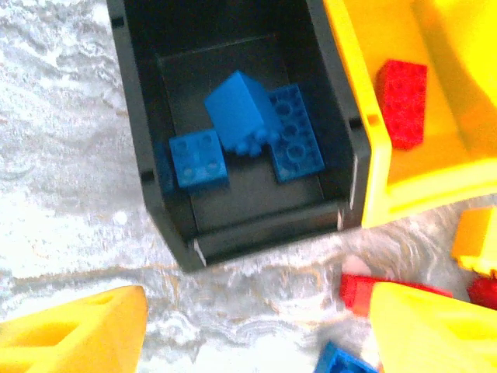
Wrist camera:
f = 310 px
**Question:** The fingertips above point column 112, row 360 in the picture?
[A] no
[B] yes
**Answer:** B

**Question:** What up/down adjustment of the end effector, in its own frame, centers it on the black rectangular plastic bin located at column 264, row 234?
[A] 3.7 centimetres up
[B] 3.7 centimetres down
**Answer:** B

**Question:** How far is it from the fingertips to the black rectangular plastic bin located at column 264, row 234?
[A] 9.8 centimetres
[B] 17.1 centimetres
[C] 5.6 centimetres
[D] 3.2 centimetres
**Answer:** A

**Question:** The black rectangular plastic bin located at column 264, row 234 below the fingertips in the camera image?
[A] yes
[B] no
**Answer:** B

